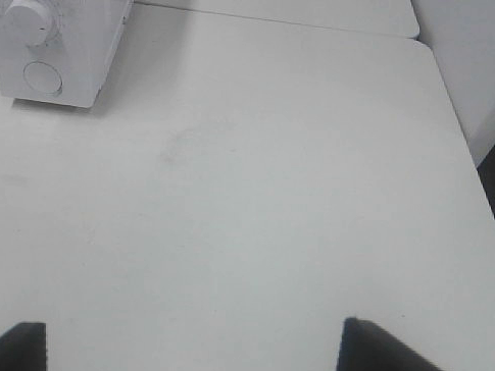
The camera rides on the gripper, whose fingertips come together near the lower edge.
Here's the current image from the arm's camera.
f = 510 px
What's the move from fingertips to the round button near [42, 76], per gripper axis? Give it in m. 0.13m to the left, 0.03m up, 0.41m forward.
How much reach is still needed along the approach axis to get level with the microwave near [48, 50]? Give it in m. 0.39m.
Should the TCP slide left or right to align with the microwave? Left.
